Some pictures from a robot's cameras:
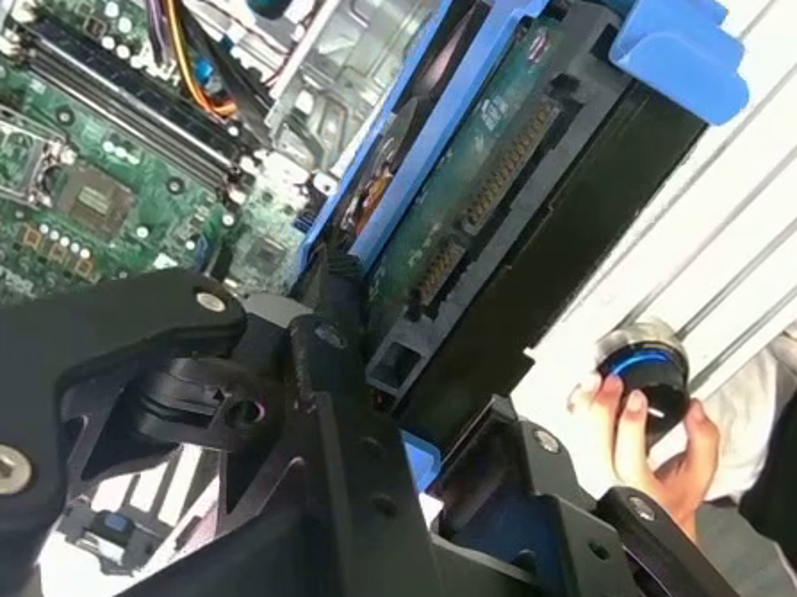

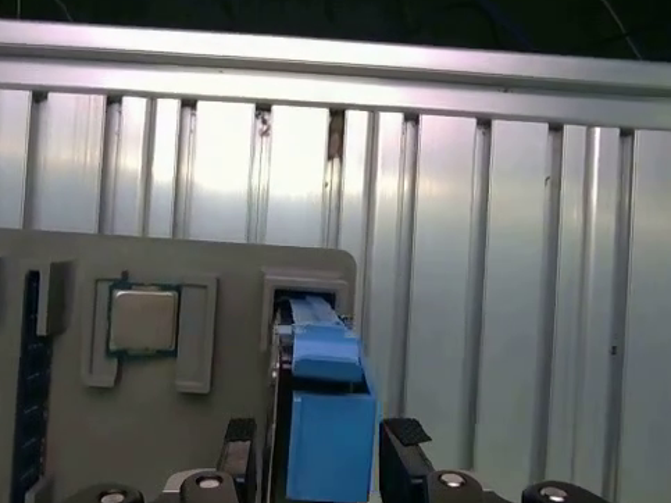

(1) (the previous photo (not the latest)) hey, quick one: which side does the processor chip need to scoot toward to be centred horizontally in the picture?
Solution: right
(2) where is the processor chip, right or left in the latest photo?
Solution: left
